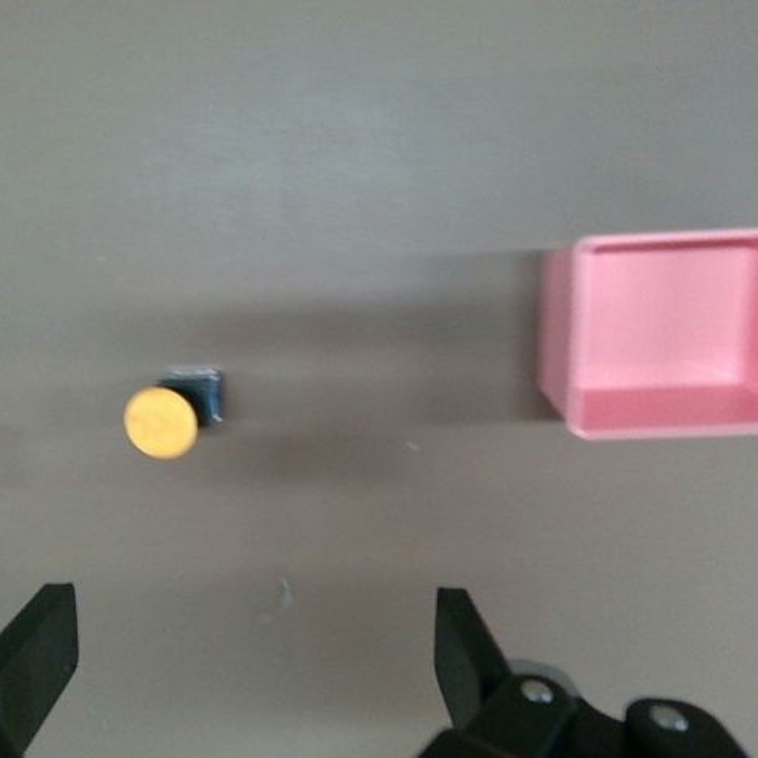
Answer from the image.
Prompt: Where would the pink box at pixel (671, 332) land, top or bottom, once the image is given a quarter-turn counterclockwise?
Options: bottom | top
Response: top

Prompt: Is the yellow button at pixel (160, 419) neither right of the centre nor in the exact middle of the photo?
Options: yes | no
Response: yes

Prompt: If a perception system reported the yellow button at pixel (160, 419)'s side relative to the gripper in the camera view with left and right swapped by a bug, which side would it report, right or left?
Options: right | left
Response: right

